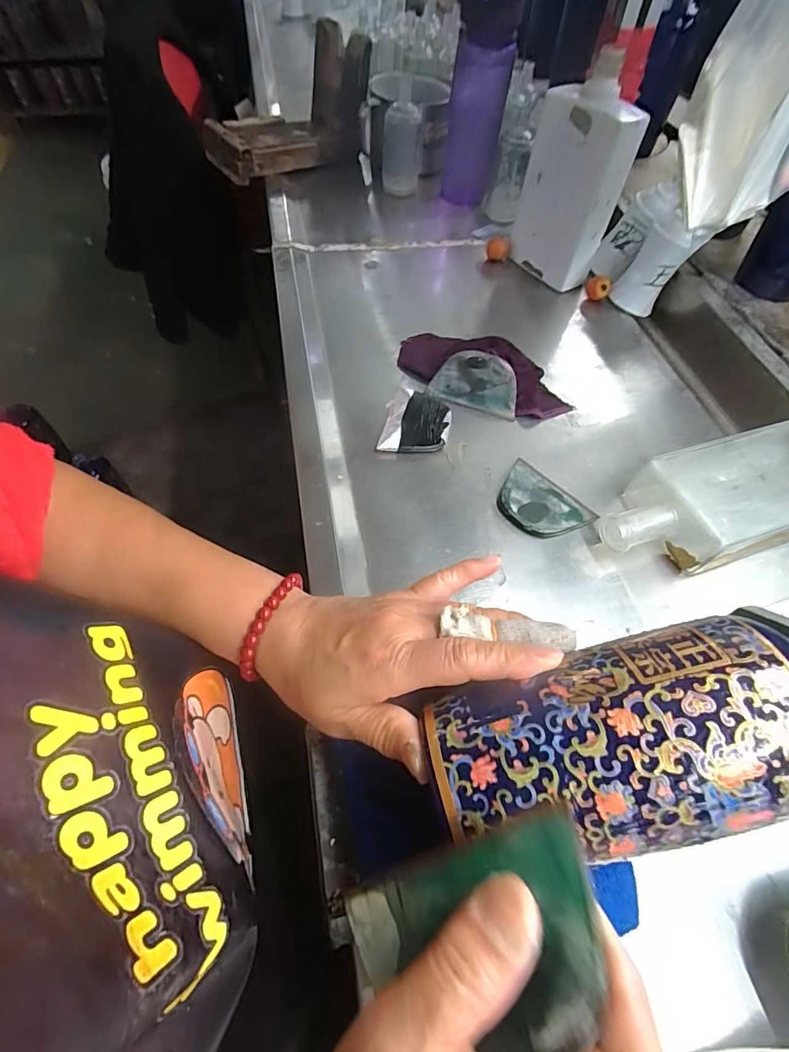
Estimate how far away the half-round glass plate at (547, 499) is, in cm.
39.6
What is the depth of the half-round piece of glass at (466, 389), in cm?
46.2
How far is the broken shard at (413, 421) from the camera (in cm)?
44.0
